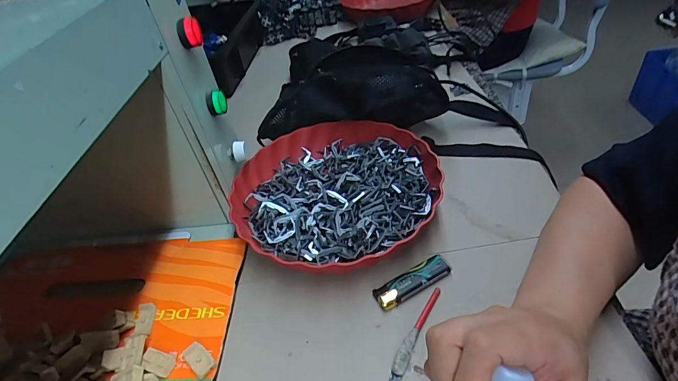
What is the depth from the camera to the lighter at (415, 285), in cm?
37.6
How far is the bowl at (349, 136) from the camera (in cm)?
45.4
